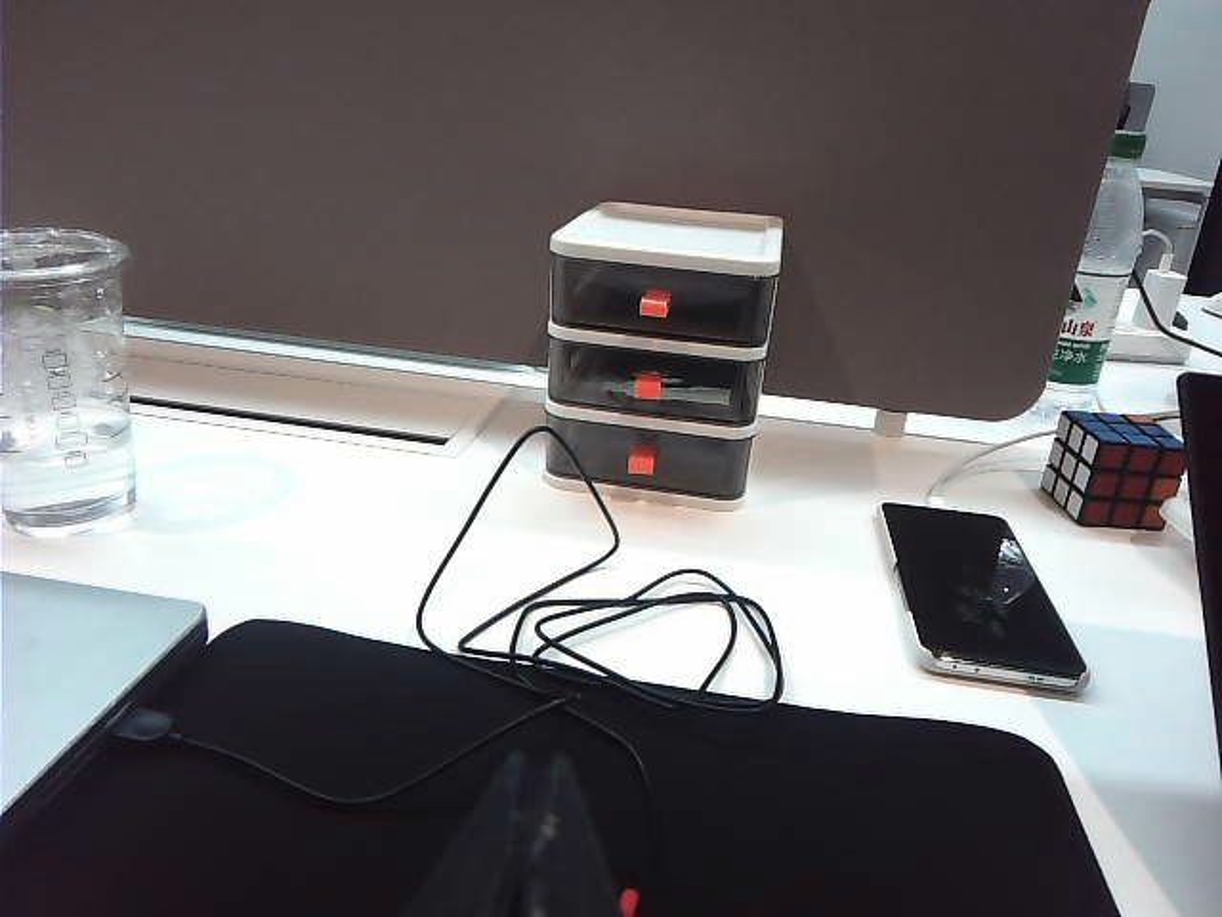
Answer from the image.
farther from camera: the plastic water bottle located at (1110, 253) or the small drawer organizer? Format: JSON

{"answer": "plastic water bottle"}

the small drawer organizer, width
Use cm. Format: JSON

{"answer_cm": 12.7}

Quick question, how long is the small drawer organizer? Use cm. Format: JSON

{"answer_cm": 19.4}

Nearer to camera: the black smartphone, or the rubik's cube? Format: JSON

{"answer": "black smartphone"}

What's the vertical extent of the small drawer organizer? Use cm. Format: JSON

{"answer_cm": 15.5}

